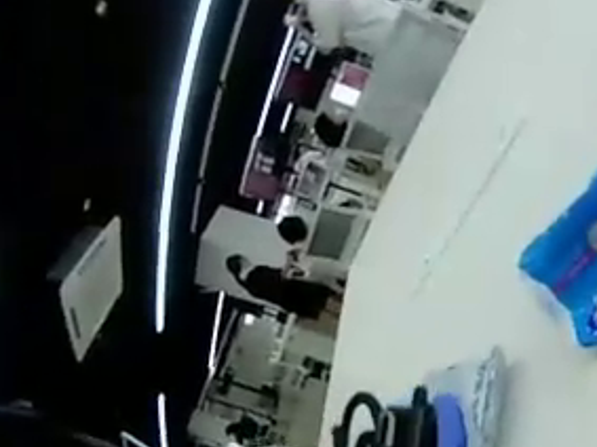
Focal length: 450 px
Depth reading at pixel (58, 279), in feet? A rough figure will do. Don't use digits.
Ten feet
Is it the case that pixel (287, 357) lies farther from the camera than pixel (268, 117)? Write 1 for yes and 0 for no.
0
Checking: how far is pixel (138, 275) from pixel (336, 70), in feet? A rough figure will do. Don't use digits.
Ten feet
Compared to pixel (336, 70), how much farther from the lens is pixel (138, 275), in feet? A rough figure will do. Don't use digits.
Four feet
